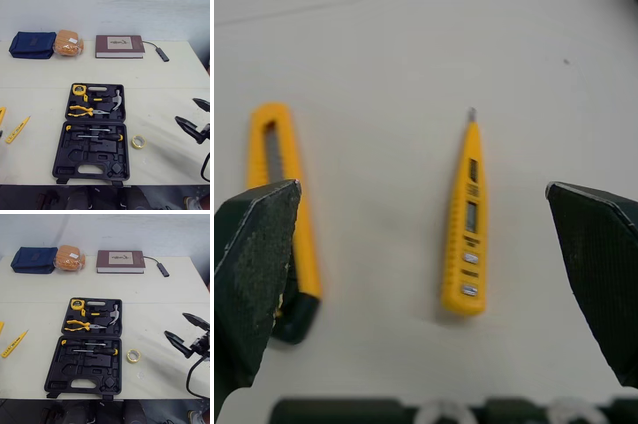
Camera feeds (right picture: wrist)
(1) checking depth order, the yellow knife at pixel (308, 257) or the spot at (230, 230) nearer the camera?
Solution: spot at (230, 230)
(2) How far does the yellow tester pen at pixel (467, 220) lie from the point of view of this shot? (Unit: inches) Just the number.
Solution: 6.3
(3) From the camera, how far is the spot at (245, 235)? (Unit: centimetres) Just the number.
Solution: 6.3
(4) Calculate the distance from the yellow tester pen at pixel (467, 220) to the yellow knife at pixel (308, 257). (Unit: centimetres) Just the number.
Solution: 7.5
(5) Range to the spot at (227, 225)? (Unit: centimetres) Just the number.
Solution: 6.3
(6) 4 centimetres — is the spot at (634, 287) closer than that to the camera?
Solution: no
